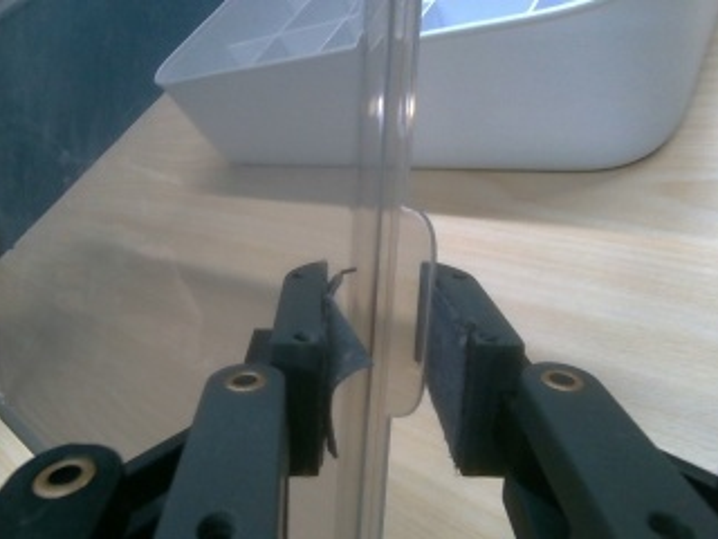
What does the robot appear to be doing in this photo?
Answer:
The gripper seems to be grasping or about to grasp the tab on a clear plastic panel.
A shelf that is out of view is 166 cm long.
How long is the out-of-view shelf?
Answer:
The shelf is 166 cm long.
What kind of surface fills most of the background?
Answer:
A light wood-grain surface
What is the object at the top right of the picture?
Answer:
A white plastic container with compartments
please estimate depth for point <640, 329>
I need it in mm. Tell me briefly.
Answer:
About 170 millimeters.
Next: depth of the tray at <528, 102> minus depth of point <555, 445>. I need it in mm. Answer in a sentence.
Answer:
Depth difference is 140 millimeters.
When you look at this photo, can you tell me which of the two, point <308, 427> or point <604, 34>, is positioned farther away from the camera that took it? Answer in a sentence.
Answer:
Point <604, 34> lies farther out.
